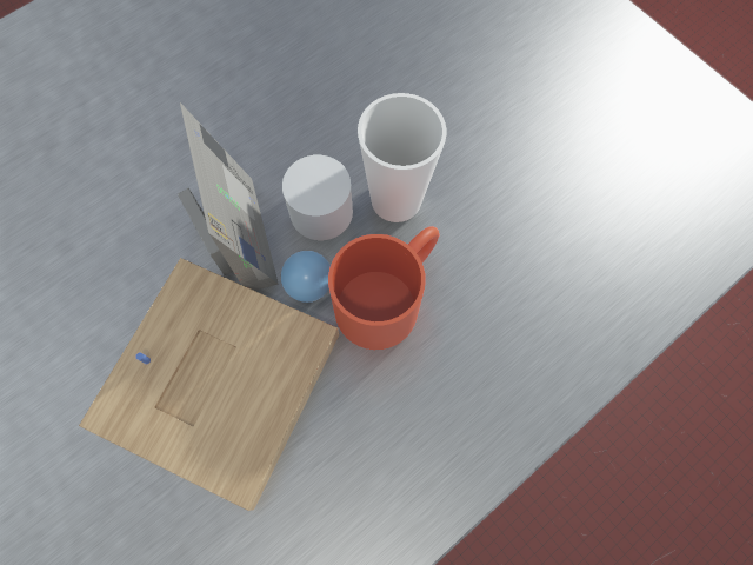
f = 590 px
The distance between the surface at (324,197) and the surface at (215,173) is 8.7 centimeters.
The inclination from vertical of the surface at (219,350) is 90 deg.
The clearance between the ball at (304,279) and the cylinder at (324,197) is 2.1 centimeters.
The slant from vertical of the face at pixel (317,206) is 90 deg.
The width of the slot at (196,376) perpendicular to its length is 3.5 centimeters.
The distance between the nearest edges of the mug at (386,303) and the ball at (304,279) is 0.5 centimeters.
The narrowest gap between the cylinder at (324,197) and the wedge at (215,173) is 2.5 centimeters.
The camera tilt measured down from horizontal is 71 deg.
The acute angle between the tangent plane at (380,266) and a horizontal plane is 89 deg.
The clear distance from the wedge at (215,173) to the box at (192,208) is 0.5 centimeters.
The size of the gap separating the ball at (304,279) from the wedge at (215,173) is 0.9 centimeters.
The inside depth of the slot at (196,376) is 0.5 centimeters.
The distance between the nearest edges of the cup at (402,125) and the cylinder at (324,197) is 1.3 centimeters.
